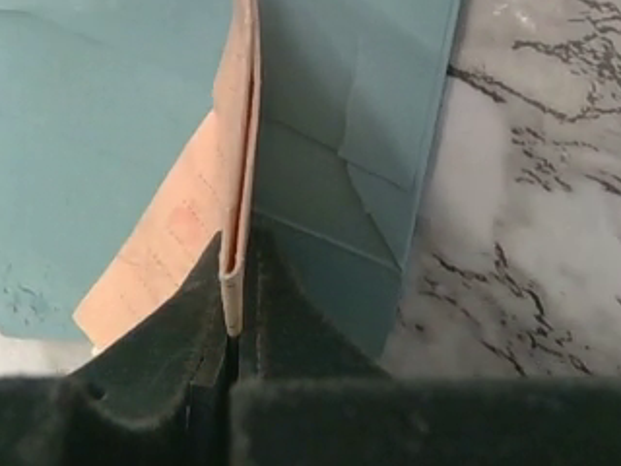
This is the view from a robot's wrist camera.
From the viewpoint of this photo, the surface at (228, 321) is 9.9 cm away.
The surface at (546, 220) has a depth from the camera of 12.4 cm.
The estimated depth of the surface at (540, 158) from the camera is 12.2 cm.
